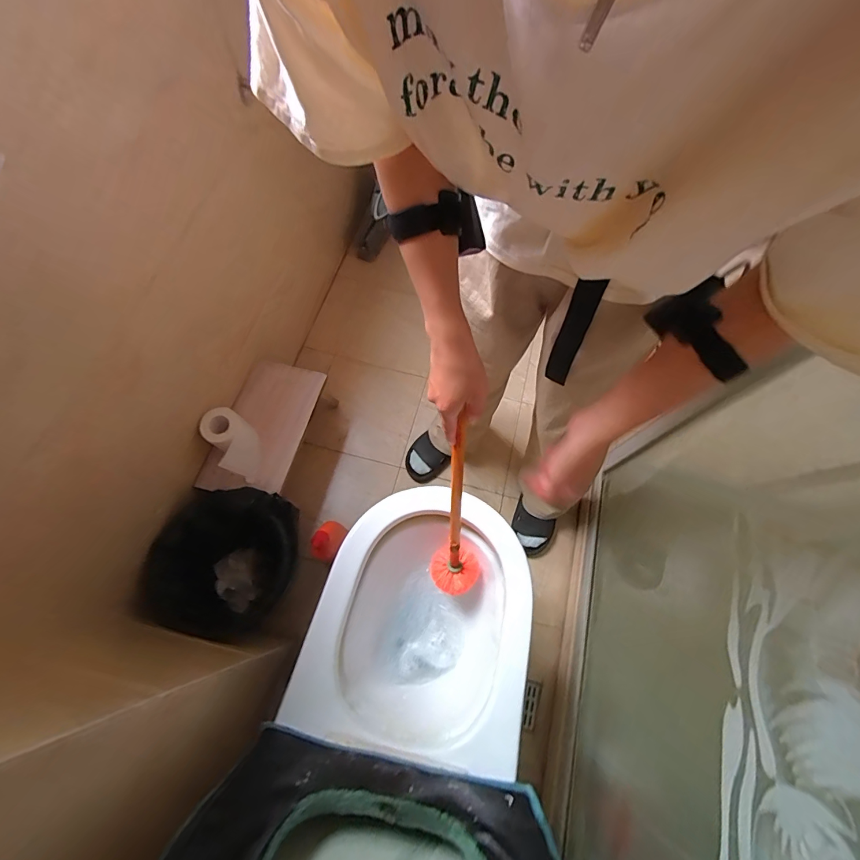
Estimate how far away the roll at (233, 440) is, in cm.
90.0
